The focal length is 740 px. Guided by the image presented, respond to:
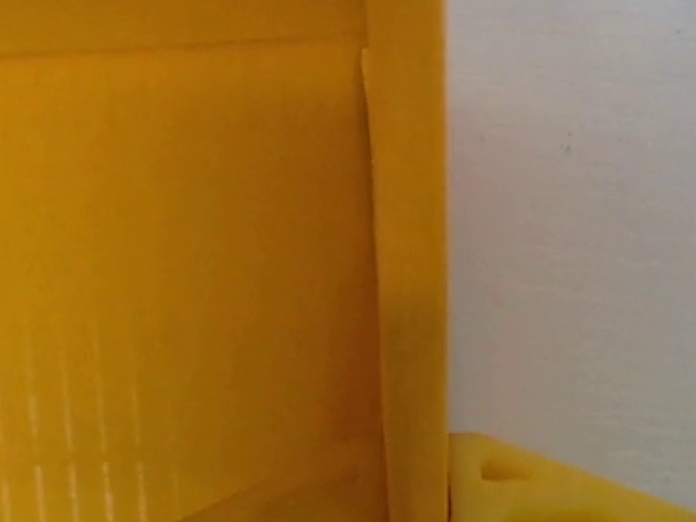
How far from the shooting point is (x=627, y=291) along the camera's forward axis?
10.8cm

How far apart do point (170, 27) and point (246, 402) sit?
0.055m

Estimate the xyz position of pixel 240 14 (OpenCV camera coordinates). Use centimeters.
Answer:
(-1.6, -3.6, 10.6)

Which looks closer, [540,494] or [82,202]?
[540,494]

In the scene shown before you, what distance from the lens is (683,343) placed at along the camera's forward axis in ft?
0.355

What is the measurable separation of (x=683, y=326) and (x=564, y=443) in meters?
0.025

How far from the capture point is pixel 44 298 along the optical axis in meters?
0.109

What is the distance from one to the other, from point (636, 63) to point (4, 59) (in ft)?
0.309

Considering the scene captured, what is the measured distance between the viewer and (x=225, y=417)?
107 millimetres

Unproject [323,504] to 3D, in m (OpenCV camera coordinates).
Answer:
(-0.002, 0.023, 0.072)

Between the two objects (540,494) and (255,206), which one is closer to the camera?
(540,494)

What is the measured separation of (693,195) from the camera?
108 mm

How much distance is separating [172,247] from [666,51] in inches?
3.15

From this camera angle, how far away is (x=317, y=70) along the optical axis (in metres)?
0.105

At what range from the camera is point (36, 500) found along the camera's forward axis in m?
0.109

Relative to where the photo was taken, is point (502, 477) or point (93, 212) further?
point (93, 212)

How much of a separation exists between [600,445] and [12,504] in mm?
84

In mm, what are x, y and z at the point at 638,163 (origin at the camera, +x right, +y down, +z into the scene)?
(44, -15, 108)

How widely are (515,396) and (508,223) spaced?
0.084 ft

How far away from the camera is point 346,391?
104 mm

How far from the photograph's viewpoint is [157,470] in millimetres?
108
